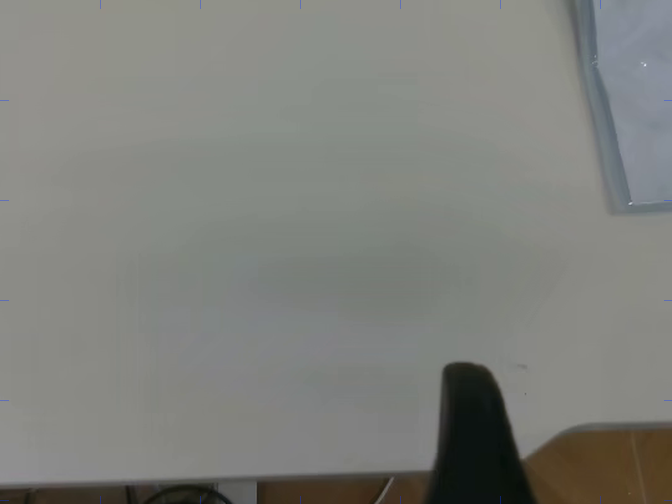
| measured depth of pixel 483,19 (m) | 0.582 |
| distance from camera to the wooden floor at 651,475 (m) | 1.244 |
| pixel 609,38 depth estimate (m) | 0.564 |
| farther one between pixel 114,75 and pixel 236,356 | pixel 114,75 |
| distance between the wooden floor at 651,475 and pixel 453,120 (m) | 0.937 |
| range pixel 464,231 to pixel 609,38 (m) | 0.193 |
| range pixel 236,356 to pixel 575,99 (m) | 0.300 |
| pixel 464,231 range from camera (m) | 0.508 |
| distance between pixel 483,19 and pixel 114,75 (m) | 0.282 |
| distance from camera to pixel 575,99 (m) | 0.547 |
